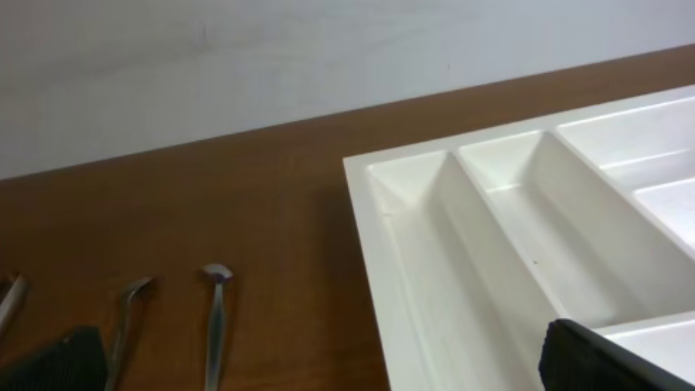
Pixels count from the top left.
Question: How do point column 137, row 163 and point column 584, row 371 compare, which is closer to the camera?
Answer: Point column 584, row 371.

Question: How do point column 674, row 163 and point column 316, row 140 compare, which is closer to the camera?
Answer: Point column 674, row 163.

Question: How do point column 601, row 263 and point column 154, row 193 compare, which is closer to the camera?
Answer: Point column 601, row 263.

Question: Could you estimate how far point column 297, row 163 is from the camera?
Answer: 526 millimetres.

Question: Between point column 297, row 163 and point column 154, row 193, what's the distance?
Answer: 170 millimetres.

Question: Not the pixel distance, the real one: how far is point column 584, row 371 from point column 674, row 163?
Answer: 408 millimetres.

Question: distance from point column 137, row 163 to point column 316, row 140?
Answer: 246 millimetres.

